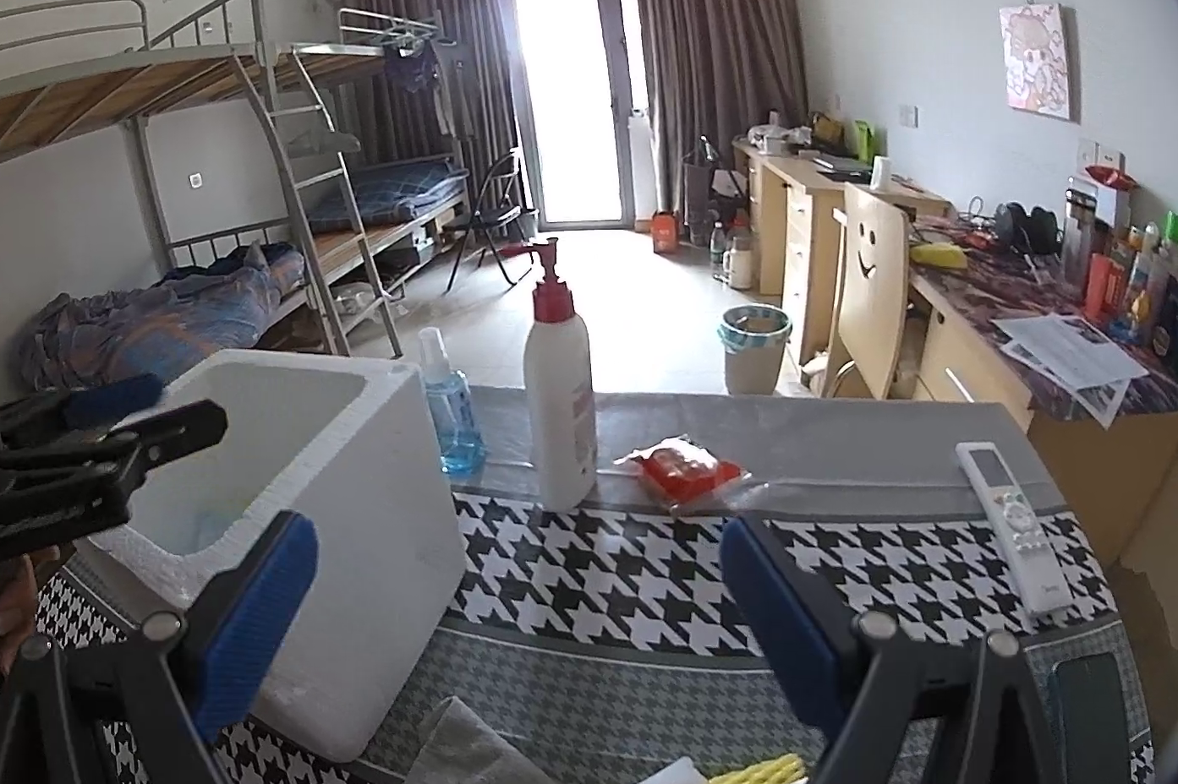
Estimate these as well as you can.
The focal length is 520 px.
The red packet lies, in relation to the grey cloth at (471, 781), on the right side of it in the image.
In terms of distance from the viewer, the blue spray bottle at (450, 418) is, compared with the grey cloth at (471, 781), farther.
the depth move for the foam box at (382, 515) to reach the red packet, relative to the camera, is farther
